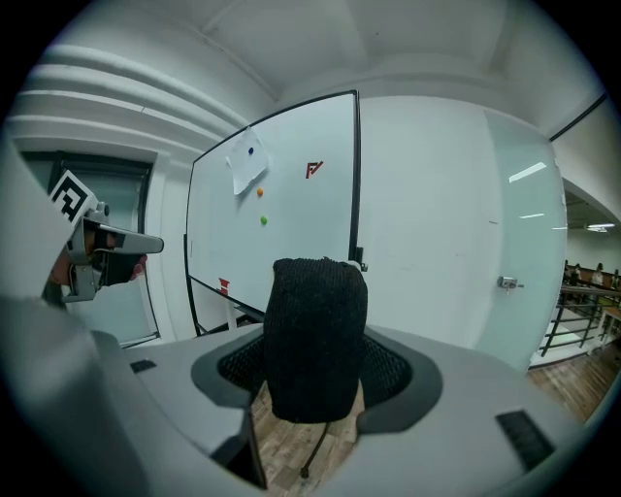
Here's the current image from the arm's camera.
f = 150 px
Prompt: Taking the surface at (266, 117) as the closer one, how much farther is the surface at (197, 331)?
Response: The surface at (197, 331) is 51.9 cm farther back.

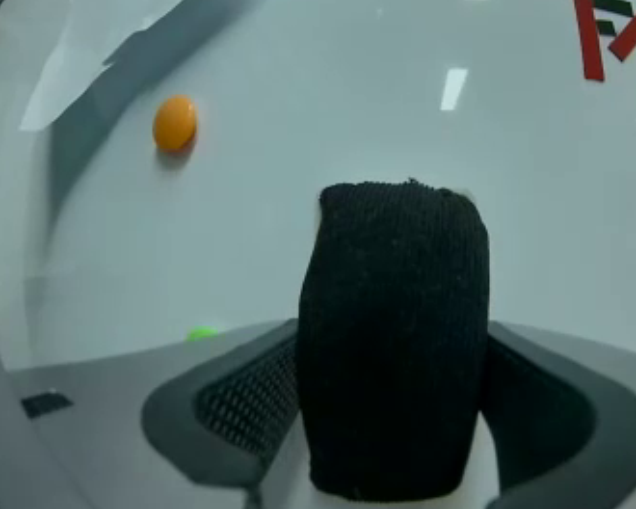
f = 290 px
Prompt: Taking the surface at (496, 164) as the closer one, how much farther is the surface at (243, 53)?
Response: The surface at (243, 53) is 3.4 cm farther back.

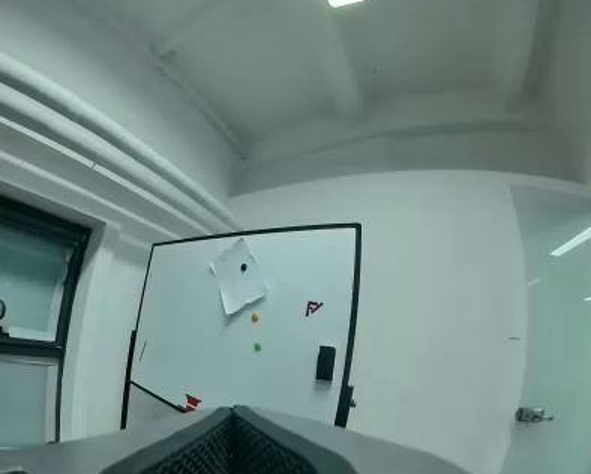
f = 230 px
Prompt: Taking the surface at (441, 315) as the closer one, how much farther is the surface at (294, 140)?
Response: The surface at (294, 140) is 123.7 cm farther back.

